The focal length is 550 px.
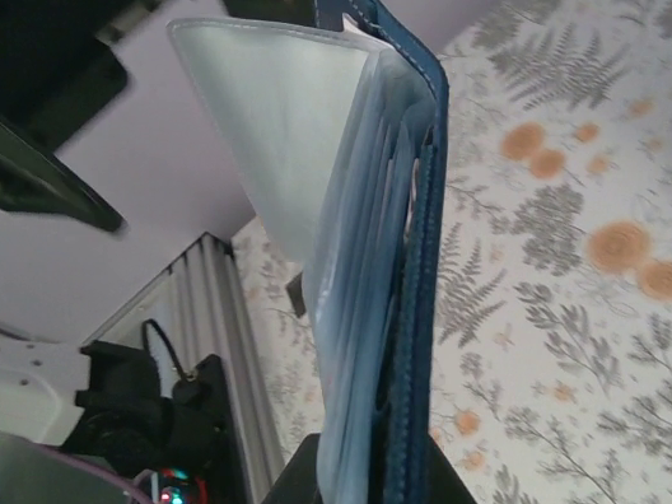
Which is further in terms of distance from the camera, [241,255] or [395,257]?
[241,255]

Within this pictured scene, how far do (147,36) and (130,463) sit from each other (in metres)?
0.419

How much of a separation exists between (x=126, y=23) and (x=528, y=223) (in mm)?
327

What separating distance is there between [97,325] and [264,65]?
2.552ft

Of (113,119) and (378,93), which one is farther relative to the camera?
(113,119)

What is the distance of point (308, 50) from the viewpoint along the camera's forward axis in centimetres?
10.4

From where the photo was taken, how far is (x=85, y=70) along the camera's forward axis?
0.693 feet

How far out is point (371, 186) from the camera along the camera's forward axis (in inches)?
3.03

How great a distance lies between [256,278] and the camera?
2.079 ft

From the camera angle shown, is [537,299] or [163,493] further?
[163,493]

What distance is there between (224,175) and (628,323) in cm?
51.0

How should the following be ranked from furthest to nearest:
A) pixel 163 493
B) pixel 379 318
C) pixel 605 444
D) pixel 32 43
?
pixel 163 493 → pixel 605 444 → pixel 32 43 → pixel 379 318

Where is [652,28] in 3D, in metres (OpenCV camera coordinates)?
(0.270, -0.191, 0.454)

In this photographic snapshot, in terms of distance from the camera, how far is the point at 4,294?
2.390 feet

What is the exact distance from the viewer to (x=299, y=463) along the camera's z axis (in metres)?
0.078

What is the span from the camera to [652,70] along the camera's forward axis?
1.416ft

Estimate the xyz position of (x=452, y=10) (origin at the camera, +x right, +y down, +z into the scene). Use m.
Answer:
(0.138, -0.284, 0.644)

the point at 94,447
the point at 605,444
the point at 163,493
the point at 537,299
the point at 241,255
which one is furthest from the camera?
the point at 241,255

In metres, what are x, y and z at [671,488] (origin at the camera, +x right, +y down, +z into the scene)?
(0.184, 0.129, 0.284)

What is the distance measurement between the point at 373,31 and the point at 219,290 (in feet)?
1.937

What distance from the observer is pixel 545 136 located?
18.39 inches

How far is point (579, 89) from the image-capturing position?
1.543 ft

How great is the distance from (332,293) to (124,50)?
0.599m
